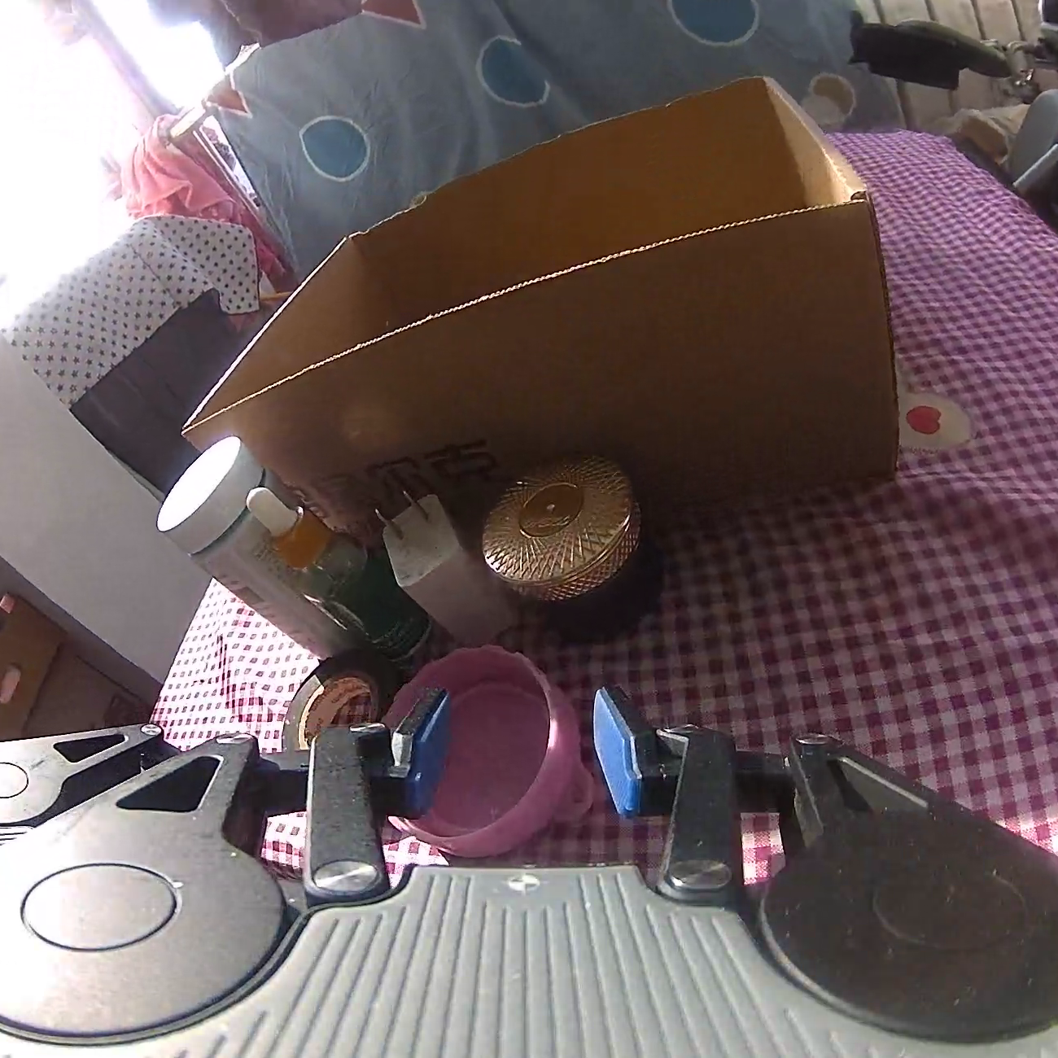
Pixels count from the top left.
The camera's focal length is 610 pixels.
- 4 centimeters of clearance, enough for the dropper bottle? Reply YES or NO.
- YES
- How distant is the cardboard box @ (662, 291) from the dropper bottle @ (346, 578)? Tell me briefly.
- Estimated: 15.0 centimeters.
